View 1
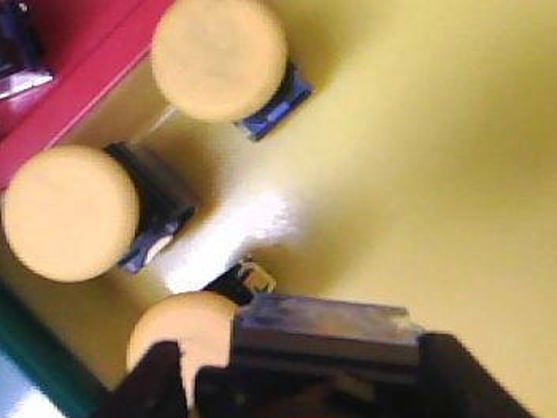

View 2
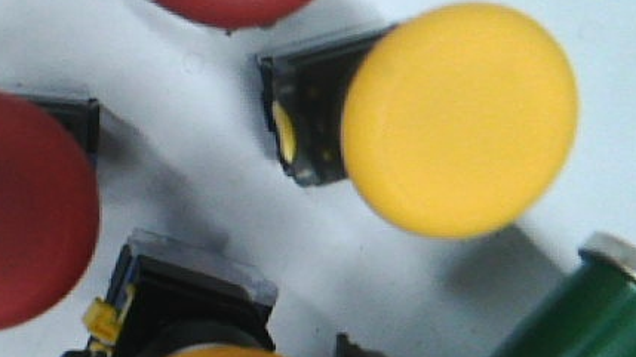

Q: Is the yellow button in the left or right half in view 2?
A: right
